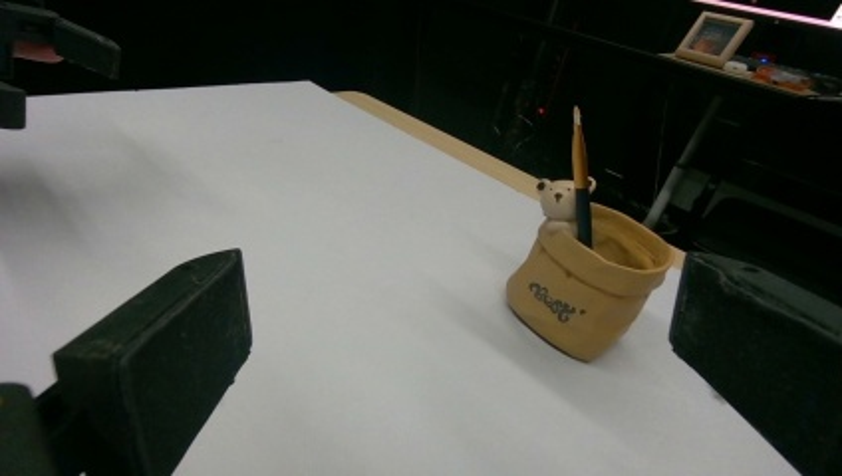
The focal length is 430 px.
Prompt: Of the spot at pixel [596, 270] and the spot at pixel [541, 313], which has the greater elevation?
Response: Of the spot at pixel [596, 270] and the spot at pixel [541, 313], the spot at pixel [596, 270] is higher.

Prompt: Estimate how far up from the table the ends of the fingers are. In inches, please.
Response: To bring its tips level with the table, the hand must descend 5.3 inches.

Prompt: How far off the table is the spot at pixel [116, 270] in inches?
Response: Relative to the table, the height of the spot at pixel [116, 270] is 0.0 inches.

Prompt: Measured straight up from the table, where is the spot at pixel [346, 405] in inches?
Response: Relative to the table, the height of the spot at pixel [346, 405] is 0.0 inches.

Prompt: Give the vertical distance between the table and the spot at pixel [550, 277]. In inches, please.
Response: Relative to the table, the height of the spot at pixel [550, 277] is 1.9 inches.

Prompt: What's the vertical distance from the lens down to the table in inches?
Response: The lens's height over the table is 7.9 inches.

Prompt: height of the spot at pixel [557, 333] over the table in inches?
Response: Relative to the table, the height of the spot at pixel [557, 333] is 0.6 inches.

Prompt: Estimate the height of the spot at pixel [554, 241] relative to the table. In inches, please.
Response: Relative to the table, the height of the spot at pixel [554, 241] is 2.7 inches.

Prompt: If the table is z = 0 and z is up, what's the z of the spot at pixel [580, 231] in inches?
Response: The spot at pixel [580, 231] is 3.2 inches above the table.

